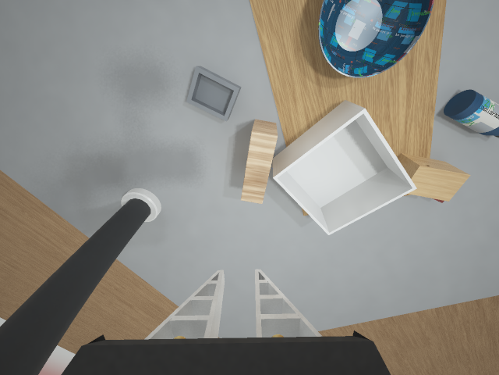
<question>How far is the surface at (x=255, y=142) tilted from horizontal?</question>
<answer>0°</answer>
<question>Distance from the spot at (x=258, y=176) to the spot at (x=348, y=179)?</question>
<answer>209 millimetres</answer>
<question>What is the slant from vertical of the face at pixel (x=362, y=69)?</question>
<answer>30°</answer>
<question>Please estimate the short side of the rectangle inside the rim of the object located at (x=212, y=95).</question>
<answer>45 millimetres</answer>
